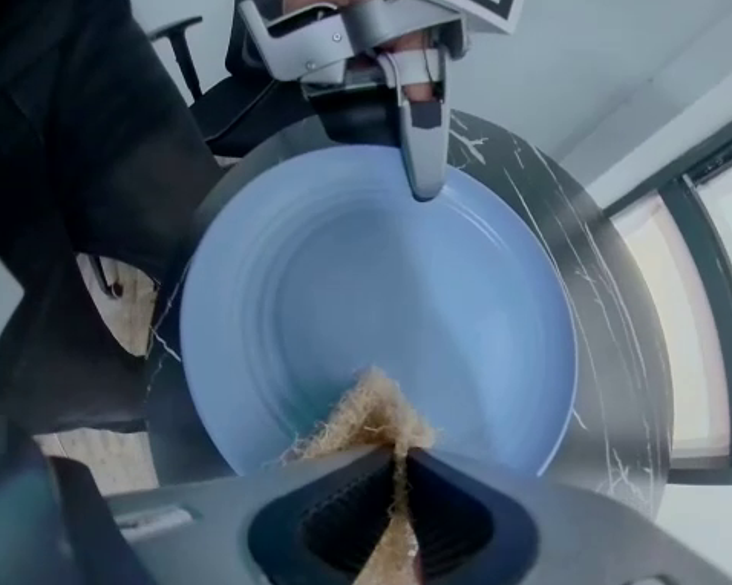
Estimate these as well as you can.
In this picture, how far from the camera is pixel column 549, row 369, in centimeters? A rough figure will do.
The distance between the lens and pixel column 549, row 369 is 14 centimeters.
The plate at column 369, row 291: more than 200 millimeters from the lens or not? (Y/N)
N
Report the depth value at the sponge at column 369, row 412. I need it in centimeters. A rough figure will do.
Measured from the camera, the sponge at column 369, row 412 is 11 centimeters away.
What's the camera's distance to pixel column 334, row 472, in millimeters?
The camera is separated from pixel column 334, row 472 by 69 millimeters.
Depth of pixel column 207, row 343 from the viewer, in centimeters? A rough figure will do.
Pixel column 207, row 343 appears at a camera distance of 11 centimeters.
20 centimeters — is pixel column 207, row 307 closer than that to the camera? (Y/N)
Y
